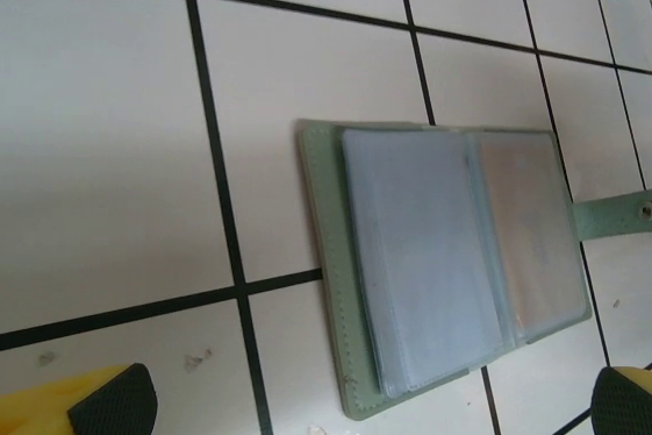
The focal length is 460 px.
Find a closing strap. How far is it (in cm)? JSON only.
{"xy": [624, 214], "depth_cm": 24.3}
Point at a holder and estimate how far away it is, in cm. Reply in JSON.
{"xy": [461, 264], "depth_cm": 19.1}
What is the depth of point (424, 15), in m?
0.215
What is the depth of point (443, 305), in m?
0.182
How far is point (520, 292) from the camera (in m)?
0.209
